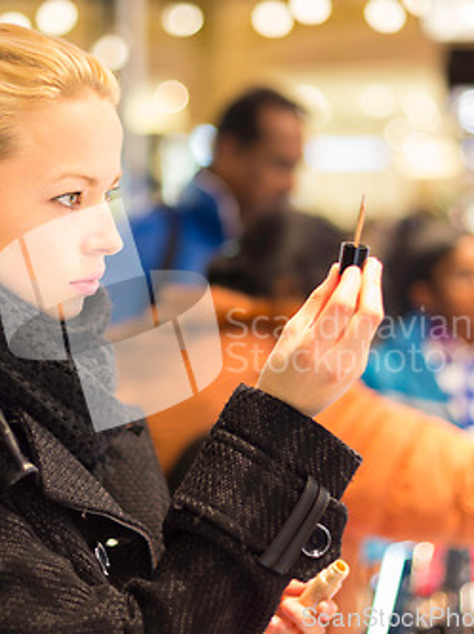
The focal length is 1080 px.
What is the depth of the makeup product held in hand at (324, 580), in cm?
105.1
